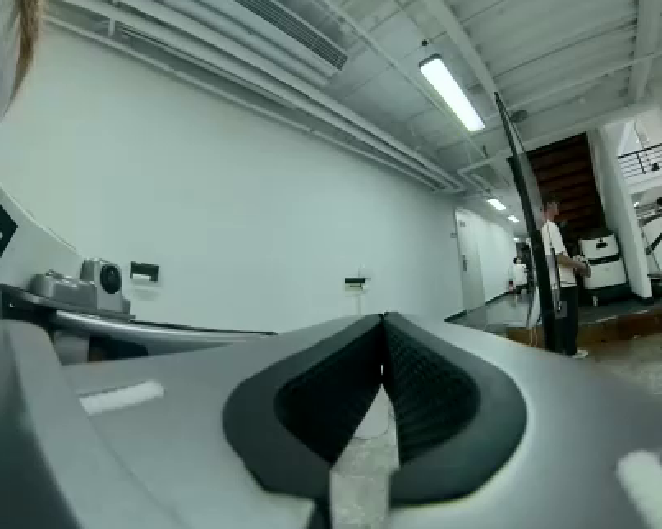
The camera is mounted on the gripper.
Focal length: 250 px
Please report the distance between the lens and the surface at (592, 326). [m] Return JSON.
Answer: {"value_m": 1.77}
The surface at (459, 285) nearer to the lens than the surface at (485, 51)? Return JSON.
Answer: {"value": false}
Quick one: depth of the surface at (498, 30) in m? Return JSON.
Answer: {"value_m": 1.00}
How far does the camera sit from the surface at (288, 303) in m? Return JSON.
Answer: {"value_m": 1.95}
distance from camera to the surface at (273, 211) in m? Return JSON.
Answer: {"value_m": 1.92}
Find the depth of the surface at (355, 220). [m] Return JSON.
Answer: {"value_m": 2.45}
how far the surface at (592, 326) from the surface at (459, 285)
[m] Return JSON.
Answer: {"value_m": 2.09}
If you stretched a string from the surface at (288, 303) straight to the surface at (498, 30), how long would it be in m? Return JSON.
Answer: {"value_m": 2.68}
